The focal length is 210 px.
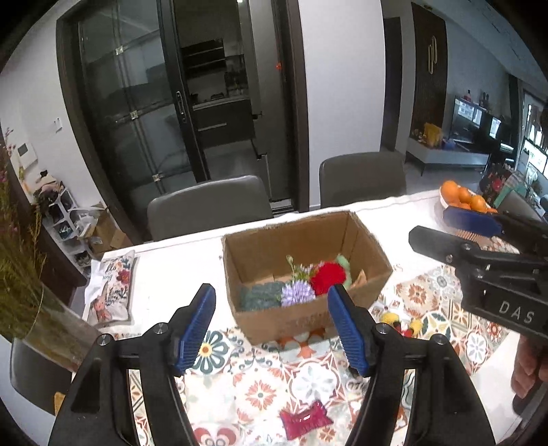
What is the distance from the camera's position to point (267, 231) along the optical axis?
0.352m

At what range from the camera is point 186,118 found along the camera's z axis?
1.099 m

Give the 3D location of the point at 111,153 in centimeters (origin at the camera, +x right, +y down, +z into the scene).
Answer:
(-116.9, -58.3, 112.3)

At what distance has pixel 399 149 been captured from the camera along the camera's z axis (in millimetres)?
2383

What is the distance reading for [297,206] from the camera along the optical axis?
1.684 metres

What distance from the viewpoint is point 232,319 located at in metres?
0.390

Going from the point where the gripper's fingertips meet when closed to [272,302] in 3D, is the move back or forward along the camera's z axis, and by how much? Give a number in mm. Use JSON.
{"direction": "forward", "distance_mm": 202}

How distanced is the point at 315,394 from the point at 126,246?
5.715ft

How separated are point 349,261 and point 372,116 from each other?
4.230 ft

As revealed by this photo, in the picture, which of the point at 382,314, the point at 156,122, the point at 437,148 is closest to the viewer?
the point at 382,314

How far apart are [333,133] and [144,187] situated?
142.9 centimetres

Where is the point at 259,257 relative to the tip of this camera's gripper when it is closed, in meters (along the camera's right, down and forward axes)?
(-0.023, 0.010, 0.261)

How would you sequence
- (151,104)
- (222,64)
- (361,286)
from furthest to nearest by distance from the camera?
(222,64)
(151,104)
(361,286)

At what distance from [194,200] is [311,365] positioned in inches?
19.93

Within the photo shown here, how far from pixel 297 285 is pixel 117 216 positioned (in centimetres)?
165.6

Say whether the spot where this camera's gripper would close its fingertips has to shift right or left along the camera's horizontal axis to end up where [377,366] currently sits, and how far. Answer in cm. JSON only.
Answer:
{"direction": "right", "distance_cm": 3.9}

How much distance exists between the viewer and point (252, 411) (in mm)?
255

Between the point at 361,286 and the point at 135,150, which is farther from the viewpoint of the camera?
the point at 135,150

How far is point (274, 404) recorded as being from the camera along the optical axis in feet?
0.867

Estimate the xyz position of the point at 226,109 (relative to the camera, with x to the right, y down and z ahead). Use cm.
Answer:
(-65.7, -180.5, 264.5)

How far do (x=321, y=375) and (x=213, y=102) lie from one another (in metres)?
3.227

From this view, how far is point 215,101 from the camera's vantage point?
8.338ft

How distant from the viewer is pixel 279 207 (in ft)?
6.056

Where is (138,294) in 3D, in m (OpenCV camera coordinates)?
(-0.338, 0.155, 0.443)

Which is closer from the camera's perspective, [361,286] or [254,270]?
[361,286]

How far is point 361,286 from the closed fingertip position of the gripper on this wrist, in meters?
0.179
